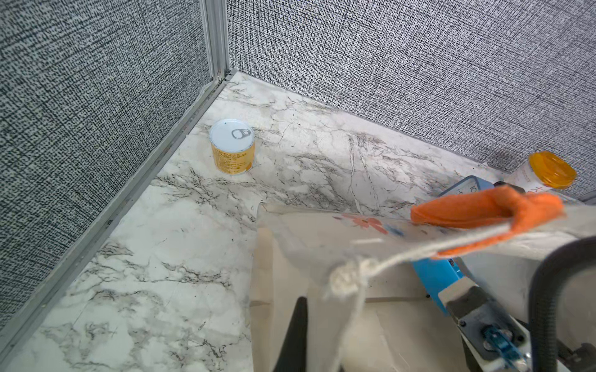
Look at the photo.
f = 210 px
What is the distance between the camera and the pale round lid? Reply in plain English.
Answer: The pale round lid appears at a camera distance of 0.36 m.
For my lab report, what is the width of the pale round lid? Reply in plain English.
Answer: The width of the pale round lid is 0.07 m.
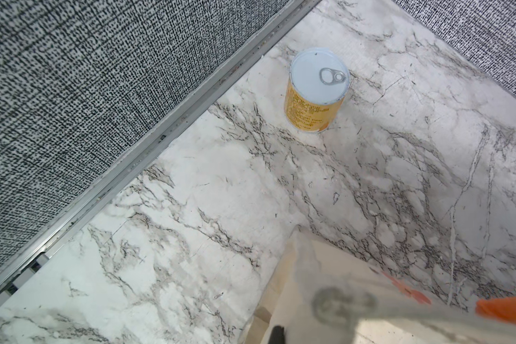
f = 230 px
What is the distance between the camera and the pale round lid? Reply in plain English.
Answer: The pale round lid appears at a camera distance of 0.28 m.
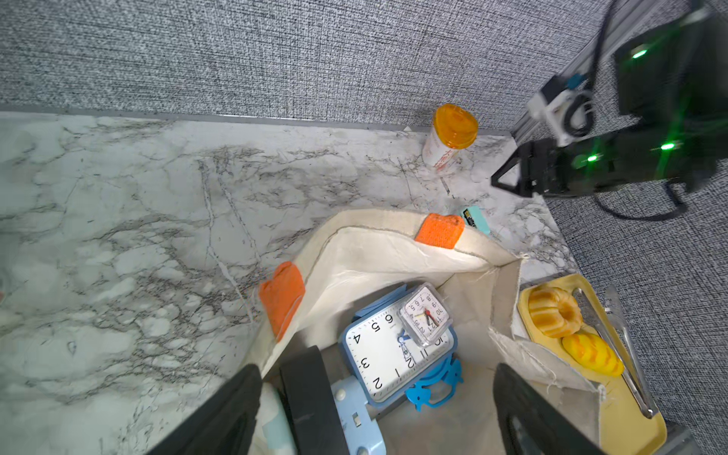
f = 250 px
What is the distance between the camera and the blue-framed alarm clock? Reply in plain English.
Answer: The blue-framed alarm clock appears at a camera distance of 0.33 m.
